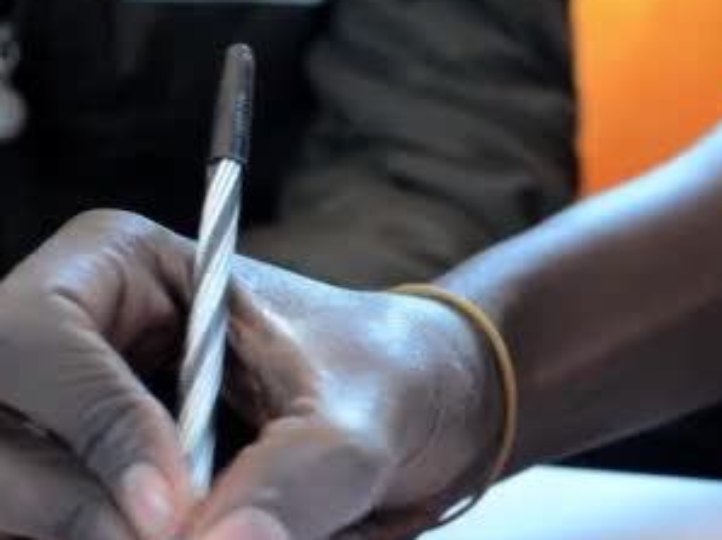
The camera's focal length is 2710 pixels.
What depth does the camera see the gold bracelet at column 502, row 383 at? 62.5 centimeters.
